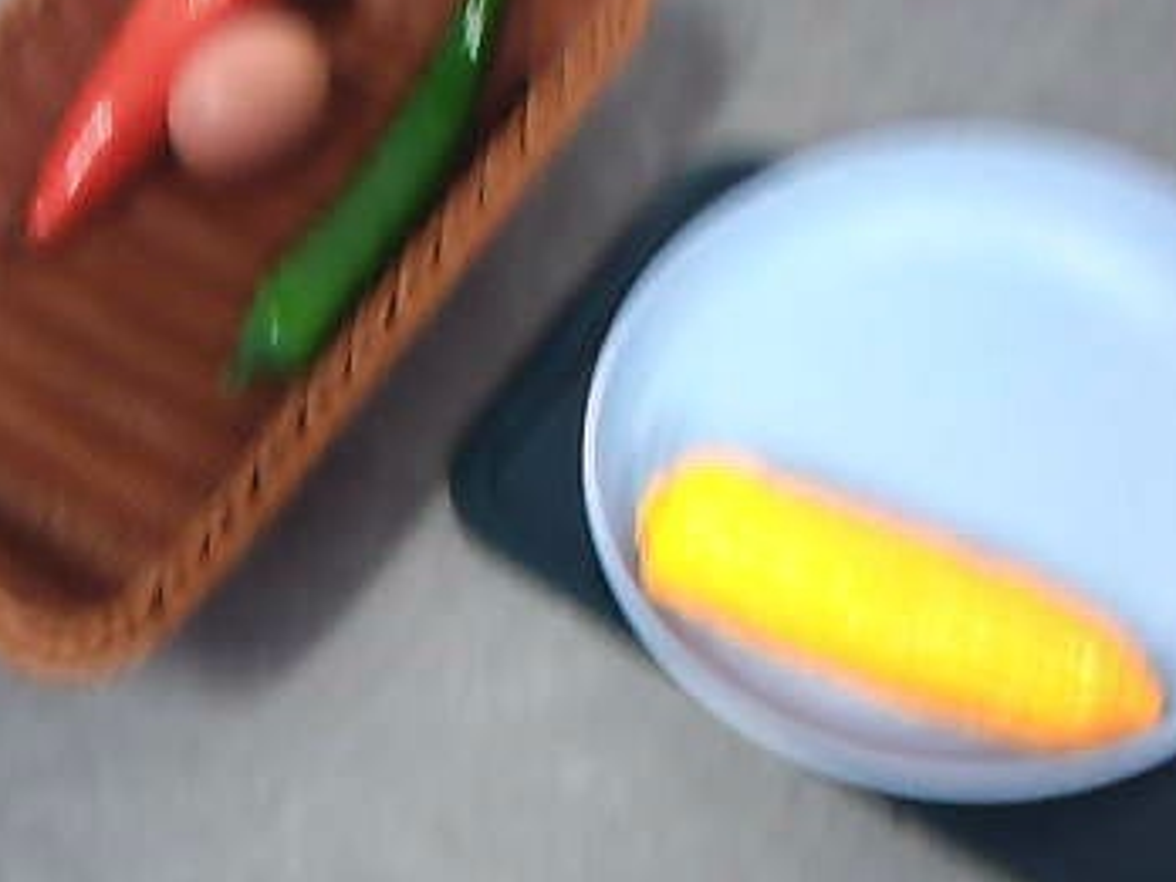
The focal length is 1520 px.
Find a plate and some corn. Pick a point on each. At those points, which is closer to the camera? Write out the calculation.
Plate: at (1005, 312), depth ≈ 46.0 cm
Corn: at (893, 606), depth ≈ 38.9 cm
Depths: 38.9 < 46.0
Answer: corn
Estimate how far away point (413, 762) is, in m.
0.442
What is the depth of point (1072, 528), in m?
0.430
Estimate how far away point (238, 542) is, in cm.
41.6
